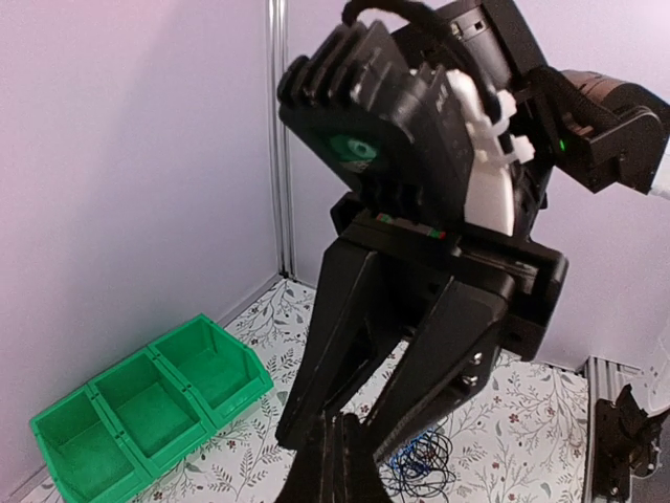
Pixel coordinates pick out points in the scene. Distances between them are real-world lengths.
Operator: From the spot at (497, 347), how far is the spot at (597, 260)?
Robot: I get 556 millimetres.
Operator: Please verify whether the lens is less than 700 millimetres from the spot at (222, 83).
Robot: Yes
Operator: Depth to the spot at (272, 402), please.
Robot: That's 533 millimetres.
